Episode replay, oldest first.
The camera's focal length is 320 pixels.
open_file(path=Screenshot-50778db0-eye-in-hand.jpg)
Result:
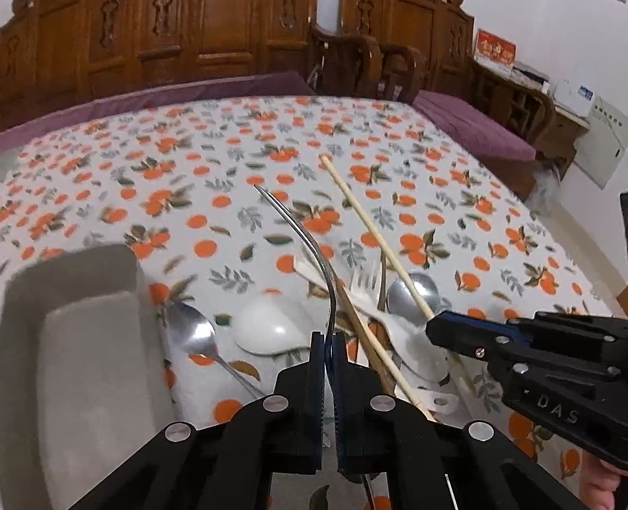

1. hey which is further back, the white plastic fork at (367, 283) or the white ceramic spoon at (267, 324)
white plastic fork
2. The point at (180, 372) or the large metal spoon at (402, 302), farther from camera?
large metal spoon at (402, 302)
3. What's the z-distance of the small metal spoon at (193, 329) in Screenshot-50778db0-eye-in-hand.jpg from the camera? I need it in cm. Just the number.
21.4
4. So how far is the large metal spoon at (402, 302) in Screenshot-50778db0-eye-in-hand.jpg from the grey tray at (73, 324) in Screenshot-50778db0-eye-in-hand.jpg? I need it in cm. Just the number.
27.0
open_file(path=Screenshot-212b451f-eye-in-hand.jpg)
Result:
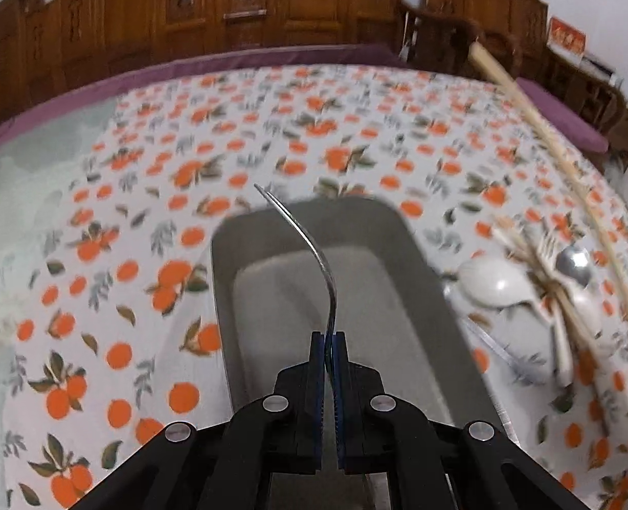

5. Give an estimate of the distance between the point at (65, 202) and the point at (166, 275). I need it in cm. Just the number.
20.0
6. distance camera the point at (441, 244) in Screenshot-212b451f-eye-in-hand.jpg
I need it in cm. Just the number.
25.7
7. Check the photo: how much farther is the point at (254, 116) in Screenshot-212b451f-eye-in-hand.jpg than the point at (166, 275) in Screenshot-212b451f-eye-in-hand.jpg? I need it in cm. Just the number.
15.5
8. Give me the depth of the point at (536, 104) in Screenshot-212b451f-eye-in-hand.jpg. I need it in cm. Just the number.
78.4
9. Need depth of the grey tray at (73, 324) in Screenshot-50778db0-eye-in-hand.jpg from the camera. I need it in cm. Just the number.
19.6
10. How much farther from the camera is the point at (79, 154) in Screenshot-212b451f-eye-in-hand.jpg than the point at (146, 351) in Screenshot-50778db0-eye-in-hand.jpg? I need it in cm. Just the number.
19.6
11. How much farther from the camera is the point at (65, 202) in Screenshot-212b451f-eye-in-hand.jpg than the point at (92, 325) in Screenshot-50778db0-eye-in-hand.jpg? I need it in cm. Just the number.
8.1
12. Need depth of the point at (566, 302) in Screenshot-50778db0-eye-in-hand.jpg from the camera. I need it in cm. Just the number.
27.9
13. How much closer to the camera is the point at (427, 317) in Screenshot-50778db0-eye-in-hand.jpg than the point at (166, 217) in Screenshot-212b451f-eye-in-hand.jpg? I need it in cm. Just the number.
5.1
